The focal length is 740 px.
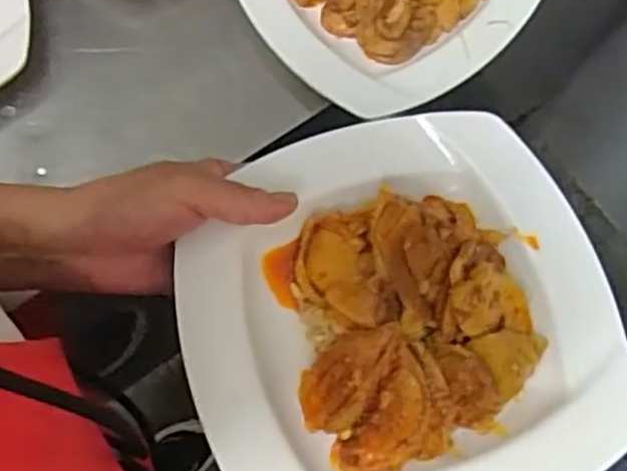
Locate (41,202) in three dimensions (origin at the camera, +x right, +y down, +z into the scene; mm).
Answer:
(-133, -16, 359)

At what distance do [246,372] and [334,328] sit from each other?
0.167 ft

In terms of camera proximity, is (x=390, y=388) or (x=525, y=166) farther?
(x=525, y=166)

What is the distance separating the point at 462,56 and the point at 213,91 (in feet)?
0.606

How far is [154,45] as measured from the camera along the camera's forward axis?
0.558 metres

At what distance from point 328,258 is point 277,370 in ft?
0.201

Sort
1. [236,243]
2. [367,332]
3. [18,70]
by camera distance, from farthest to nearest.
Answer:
[18,70]
[236,243]
[367,332]

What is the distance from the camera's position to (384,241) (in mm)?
356

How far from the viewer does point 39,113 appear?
534 mm

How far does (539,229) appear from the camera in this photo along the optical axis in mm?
378

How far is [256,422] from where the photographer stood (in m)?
0.361

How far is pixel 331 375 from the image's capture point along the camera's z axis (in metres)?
0.353

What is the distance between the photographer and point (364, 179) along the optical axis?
38.8 cm

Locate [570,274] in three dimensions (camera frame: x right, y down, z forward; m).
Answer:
(0.127, 0.019, 0.370)

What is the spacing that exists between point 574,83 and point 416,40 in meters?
0.666

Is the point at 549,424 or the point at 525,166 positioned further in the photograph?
the point at 525,166

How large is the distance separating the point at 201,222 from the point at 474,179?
14.4 centimetres

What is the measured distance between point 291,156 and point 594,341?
0.175 meters

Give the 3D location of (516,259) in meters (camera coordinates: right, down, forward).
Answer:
(0.104, 0.012, 0.383)

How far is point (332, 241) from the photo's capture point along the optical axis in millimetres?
381

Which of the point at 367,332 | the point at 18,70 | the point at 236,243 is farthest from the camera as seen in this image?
the point at 18,70

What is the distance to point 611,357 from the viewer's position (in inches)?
14.06

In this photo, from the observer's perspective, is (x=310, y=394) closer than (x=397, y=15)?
Yes
